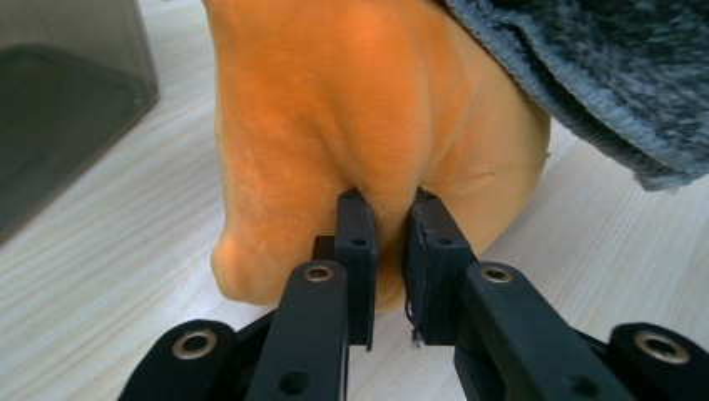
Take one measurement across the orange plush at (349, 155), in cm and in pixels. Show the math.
Real size ≈ 10.8 cm
Edge pixels: (219, 155), (544, 155)
Size in pixels = 544 − 219 = 325 px
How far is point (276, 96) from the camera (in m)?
0.09
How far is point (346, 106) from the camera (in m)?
0.10
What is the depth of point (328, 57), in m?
0.10
